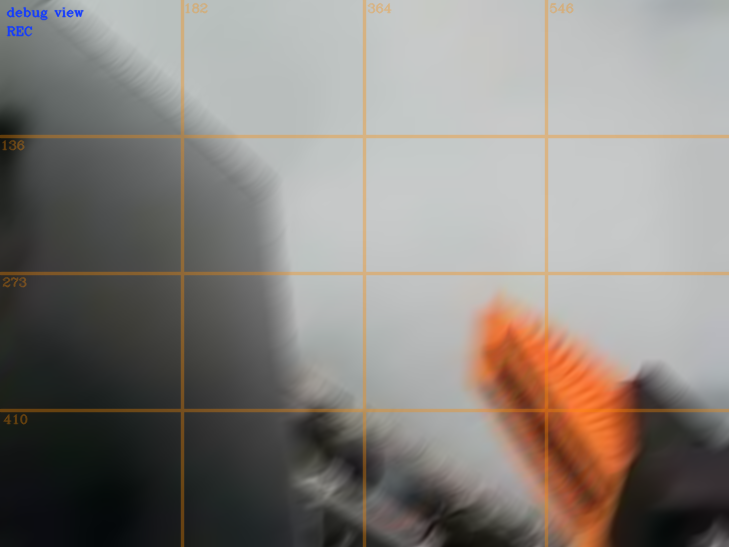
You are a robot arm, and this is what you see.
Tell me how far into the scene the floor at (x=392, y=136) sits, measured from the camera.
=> The floor at (x=392, y=136) sits about 37 in away.
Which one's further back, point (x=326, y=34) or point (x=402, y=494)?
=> Point (x=402, y=494) is more distant.
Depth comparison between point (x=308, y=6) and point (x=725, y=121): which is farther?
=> Point (x=725, y=121), I'd say.
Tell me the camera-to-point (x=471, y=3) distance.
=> 35 in or so.
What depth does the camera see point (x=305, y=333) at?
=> It's 40 in away.
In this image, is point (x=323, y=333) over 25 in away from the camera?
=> yep
